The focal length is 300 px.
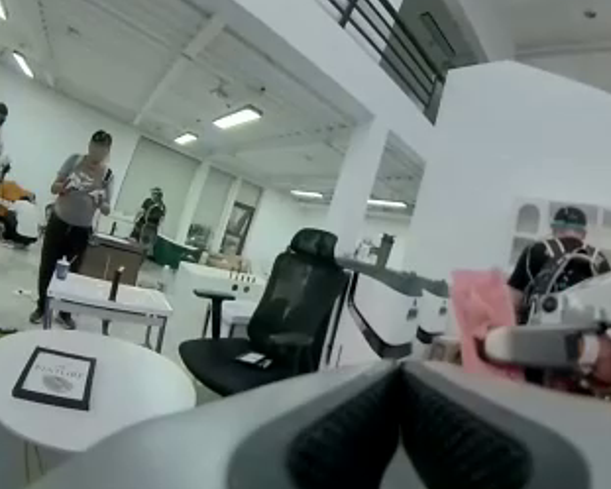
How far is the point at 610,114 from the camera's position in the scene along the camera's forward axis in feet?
4.996

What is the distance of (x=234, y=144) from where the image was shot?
230.94 inches

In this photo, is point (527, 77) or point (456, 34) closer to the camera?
point (527, 77)

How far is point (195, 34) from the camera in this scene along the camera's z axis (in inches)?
97.93

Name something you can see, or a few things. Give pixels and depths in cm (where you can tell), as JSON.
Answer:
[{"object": "cloth", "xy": [480, 303], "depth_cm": 17.8}, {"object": "tabletop", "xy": [55, 378]}]

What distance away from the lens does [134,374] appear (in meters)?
0.736

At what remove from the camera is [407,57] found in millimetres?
3042

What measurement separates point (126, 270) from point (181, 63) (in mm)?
2512

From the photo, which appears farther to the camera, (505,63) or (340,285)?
(505,63)

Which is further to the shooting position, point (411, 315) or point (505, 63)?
point (505, 63)

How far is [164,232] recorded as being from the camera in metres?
7.051

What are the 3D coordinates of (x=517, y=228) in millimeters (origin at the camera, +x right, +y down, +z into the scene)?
(1681, -99, 1965)

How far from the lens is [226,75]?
320.5 cm

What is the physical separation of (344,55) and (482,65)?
1.938 metres

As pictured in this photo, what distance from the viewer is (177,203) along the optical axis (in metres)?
7.005

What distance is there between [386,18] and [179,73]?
8.055 ft

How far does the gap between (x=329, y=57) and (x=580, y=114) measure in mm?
2329

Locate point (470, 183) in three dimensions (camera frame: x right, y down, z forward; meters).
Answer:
(1.595, -0.591, 2.540)
